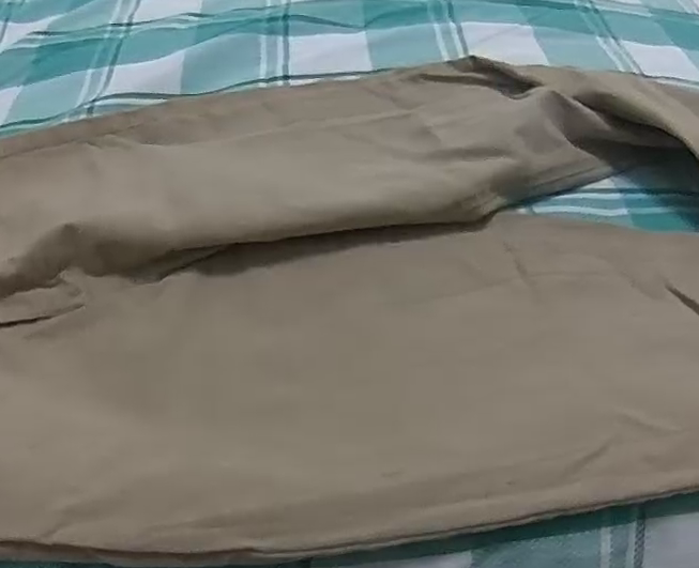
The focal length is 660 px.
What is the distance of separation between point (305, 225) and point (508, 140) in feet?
0.528

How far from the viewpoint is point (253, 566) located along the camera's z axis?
0.275 meters

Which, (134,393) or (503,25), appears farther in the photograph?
(503,25)

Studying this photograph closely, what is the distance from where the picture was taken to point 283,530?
0.272m

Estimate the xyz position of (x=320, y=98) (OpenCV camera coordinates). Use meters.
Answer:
(-0.023, -0.160, 0.555)

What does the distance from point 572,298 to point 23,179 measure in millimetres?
420

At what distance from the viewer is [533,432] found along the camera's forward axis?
312mm

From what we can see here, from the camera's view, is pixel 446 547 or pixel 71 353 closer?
pixel 446 547

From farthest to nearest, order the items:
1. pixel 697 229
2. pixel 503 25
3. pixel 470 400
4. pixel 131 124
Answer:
1. pixel 503 25
2. pixel 131 124
3. pixel 697 229
4. pixel 470 400

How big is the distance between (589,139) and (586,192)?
5.3cm

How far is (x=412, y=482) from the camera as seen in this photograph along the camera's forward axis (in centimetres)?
28.9

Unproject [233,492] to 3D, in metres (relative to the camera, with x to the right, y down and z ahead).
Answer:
(-0.052, 0.093, 0.284)

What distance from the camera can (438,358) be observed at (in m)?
0.359

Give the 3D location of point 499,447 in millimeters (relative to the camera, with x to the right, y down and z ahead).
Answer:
(73, 77, 305)

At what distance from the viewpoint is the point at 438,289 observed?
1.321 ft

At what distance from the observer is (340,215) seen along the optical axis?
0.430 meters

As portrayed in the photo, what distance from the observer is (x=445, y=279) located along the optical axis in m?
0.409

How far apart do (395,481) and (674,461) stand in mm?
143

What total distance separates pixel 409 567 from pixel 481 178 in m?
0.266

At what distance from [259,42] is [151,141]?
17.5cm

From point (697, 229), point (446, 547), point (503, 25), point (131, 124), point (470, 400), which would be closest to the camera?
point (446, 547)

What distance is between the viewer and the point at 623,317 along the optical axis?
15.03 inches

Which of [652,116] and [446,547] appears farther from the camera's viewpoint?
[652,116]
